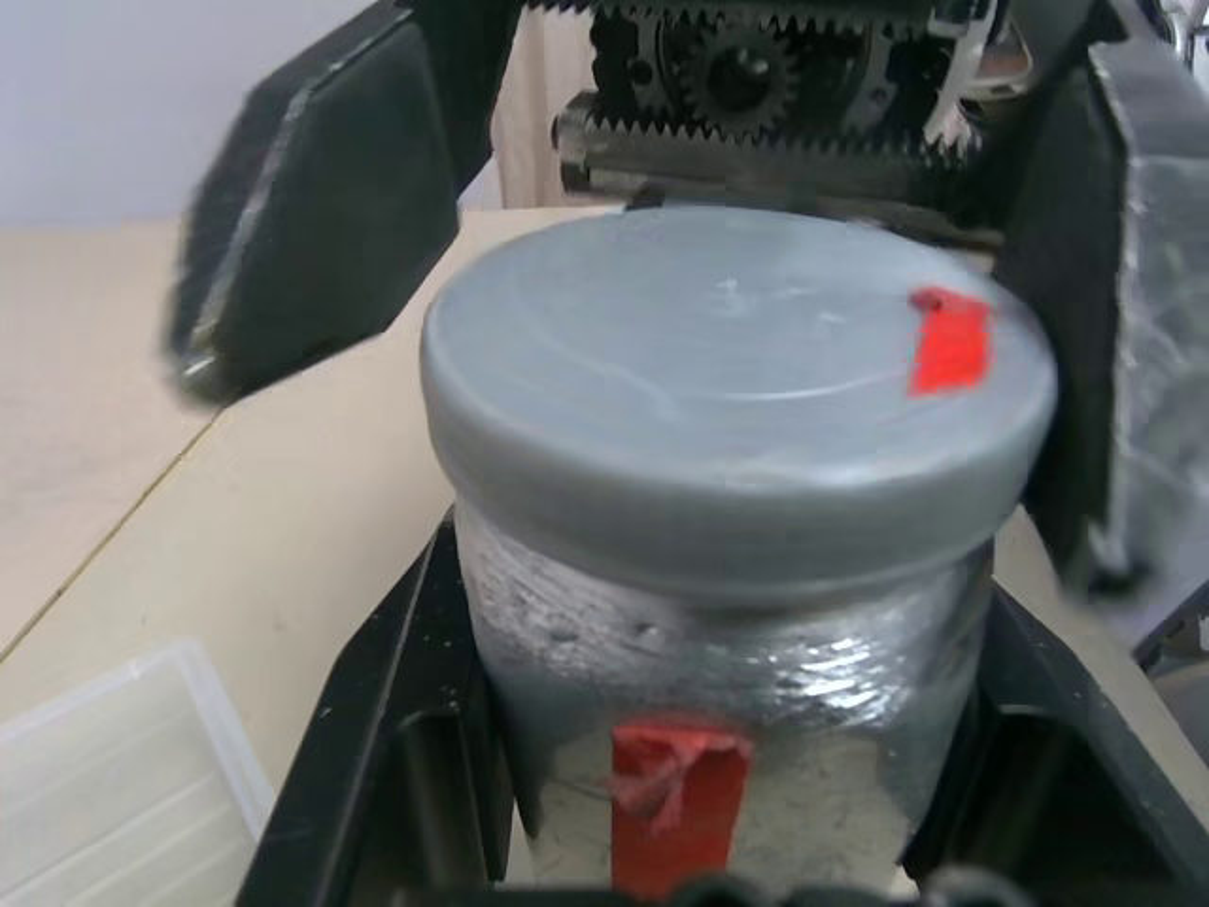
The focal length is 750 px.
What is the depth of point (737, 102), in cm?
9.8
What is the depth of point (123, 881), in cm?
20.3
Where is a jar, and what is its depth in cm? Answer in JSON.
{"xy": [728, 518], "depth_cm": 4.8}
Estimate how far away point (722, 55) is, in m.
0.095
